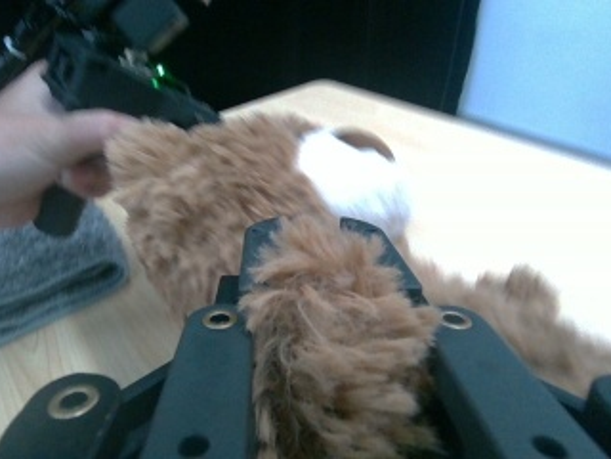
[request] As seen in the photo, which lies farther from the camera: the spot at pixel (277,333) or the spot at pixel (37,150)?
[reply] spot at pixel (37,150)
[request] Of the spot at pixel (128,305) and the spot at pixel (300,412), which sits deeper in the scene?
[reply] spot at pixel (128,305)
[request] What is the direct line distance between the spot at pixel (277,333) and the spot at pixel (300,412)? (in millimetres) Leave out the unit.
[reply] 13
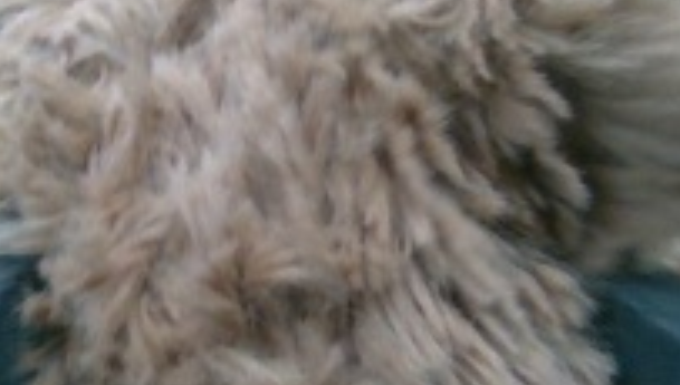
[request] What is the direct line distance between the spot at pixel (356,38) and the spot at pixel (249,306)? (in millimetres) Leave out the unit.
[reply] 31
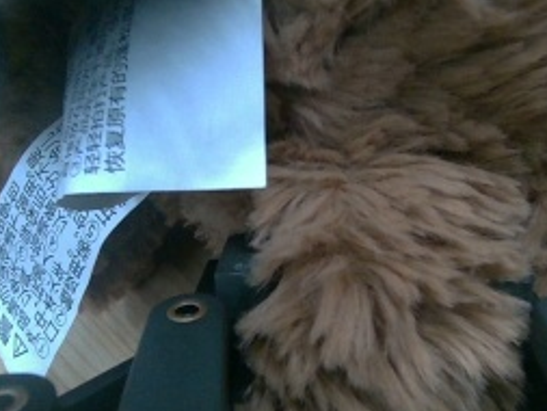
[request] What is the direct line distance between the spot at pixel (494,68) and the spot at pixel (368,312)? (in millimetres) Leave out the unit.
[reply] 45
